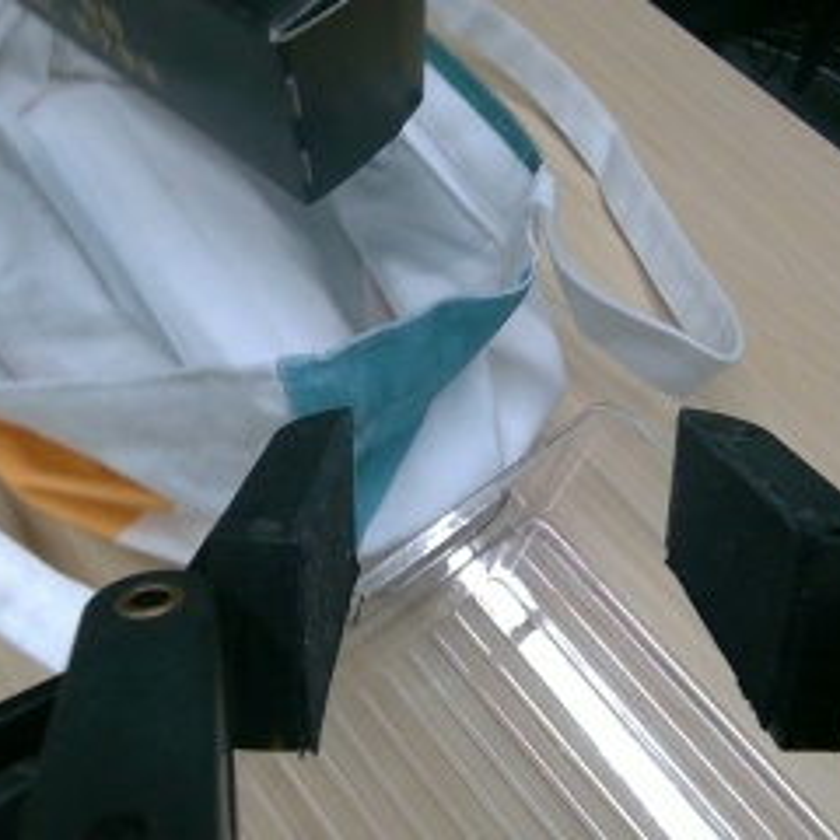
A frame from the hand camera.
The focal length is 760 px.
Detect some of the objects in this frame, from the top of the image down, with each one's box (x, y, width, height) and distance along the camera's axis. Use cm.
- black box: [21, 0, 403, 203]; 16.0 cm
- clear plastic tray: [238, 410, 595, 426]; 25.8 cm

